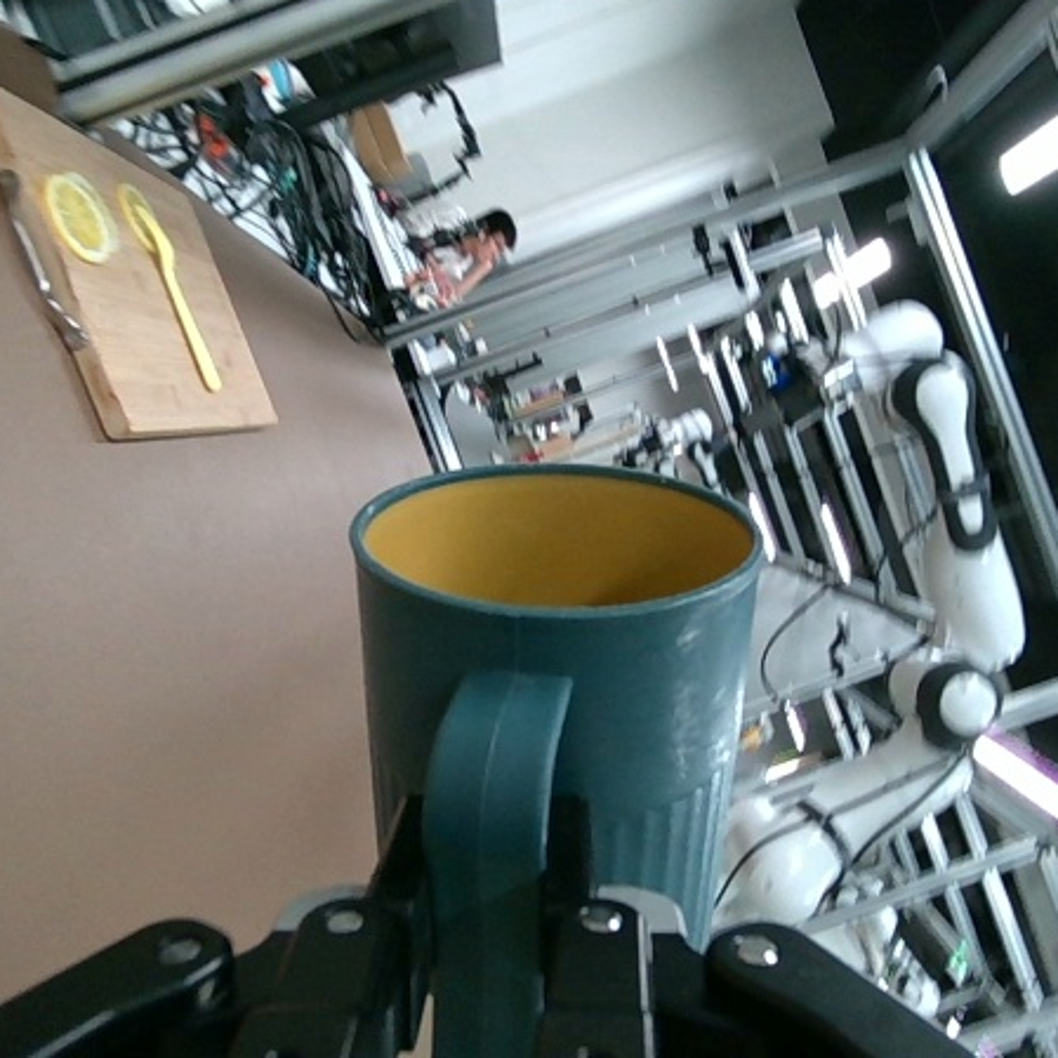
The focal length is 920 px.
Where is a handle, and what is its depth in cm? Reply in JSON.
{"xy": [503, 726], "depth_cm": 13.5}
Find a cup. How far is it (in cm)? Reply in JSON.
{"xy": [554, 611], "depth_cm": 14.4}
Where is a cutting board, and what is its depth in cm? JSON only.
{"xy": [142, 375], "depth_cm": 63.7}
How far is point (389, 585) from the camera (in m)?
0.152
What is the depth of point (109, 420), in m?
0.591
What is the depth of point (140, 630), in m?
0.545
